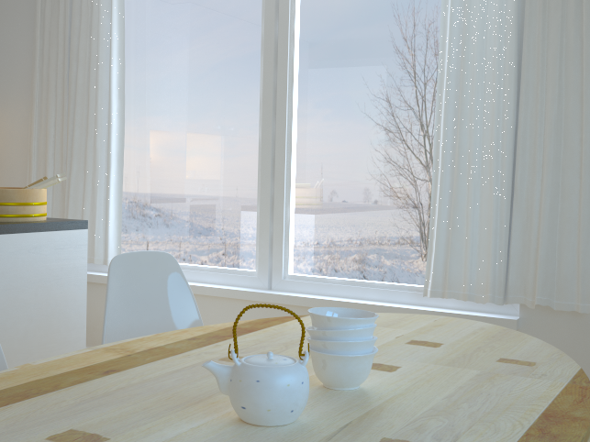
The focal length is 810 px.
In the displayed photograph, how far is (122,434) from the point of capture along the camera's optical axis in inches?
54.2

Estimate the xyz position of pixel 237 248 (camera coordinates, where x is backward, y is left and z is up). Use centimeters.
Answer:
(-459, 33, -15)

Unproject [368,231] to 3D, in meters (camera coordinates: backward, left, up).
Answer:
(-4.20, -0.38, -0.05)

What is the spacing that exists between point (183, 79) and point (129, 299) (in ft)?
7.48

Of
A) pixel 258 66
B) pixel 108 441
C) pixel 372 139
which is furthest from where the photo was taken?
pixel 258 66

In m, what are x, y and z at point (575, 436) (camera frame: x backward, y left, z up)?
(-1.44, -0.49, -0.38)

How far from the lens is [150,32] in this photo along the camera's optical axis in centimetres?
483

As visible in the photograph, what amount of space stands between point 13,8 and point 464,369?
14.3ft

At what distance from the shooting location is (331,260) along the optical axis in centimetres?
431

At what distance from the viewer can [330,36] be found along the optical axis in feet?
14.0

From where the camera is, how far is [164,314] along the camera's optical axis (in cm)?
280

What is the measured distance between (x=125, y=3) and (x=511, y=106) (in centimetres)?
251

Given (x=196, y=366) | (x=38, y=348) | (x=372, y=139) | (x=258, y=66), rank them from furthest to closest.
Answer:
1. (x=258, y=66)
2. (x=372, y=139)
3. (x=38, y=348)
4. (x=196, y=366)

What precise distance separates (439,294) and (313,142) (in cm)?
108

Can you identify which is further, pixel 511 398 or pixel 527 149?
pixel 527 149

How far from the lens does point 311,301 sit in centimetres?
421

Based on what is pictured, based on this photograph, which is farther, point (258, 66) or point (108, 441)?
point (258, 66)

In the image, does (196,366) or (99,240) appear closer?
(196,366)

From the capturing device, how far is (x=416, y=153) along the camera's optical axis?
160 inches

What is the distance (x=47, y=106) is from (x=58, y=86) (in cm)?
16

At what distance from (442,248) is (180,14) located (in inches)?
83.0

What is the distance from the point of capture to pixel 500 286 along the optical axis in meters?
3.66

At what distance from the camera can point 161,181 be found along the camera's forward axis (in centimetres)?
482
